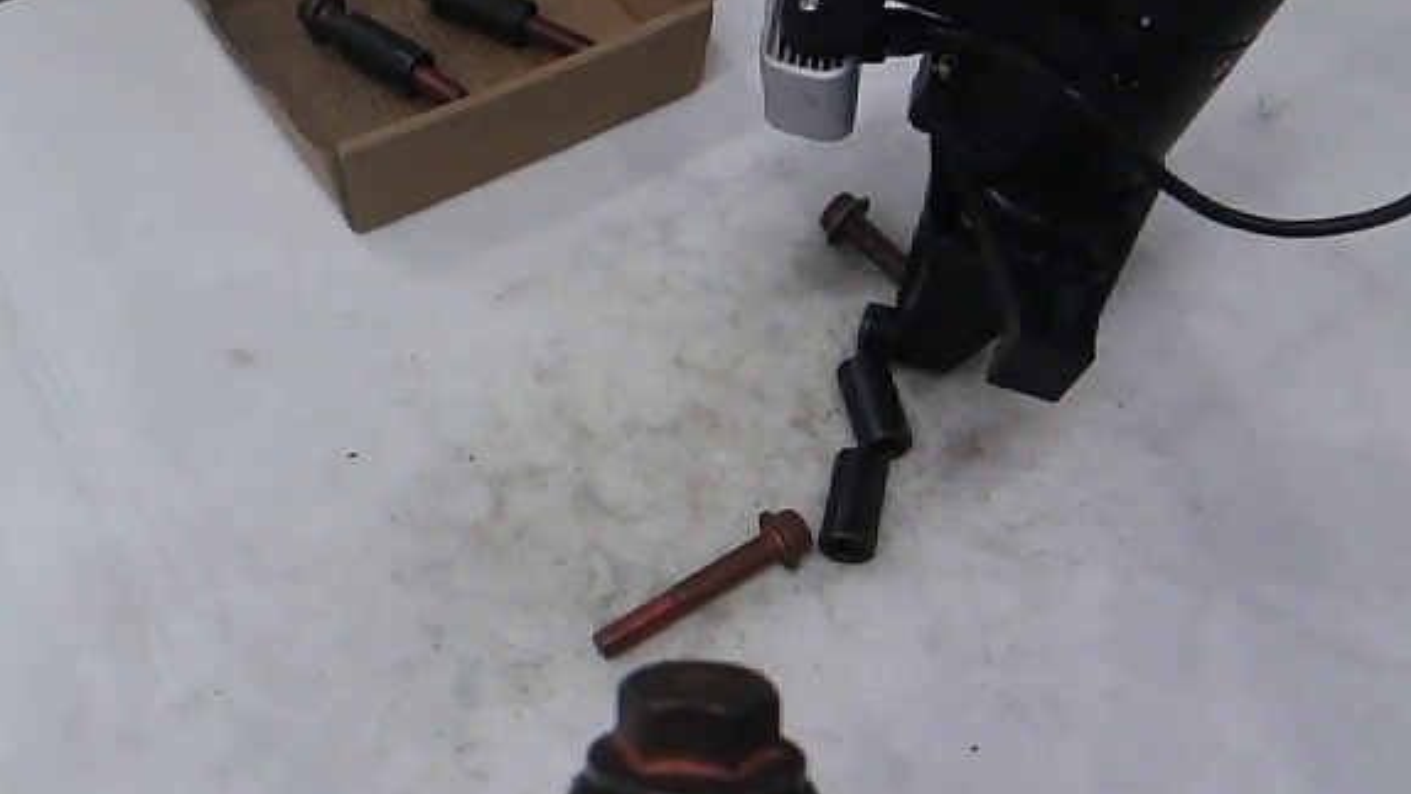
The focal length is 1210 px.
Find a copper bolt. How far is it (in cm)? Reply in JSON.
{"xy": [782, 542], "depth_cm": 37.3}
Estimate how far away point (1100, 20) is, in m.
0.287
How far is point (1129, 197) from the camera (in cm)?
32.2
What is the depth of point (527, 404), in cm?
40.4
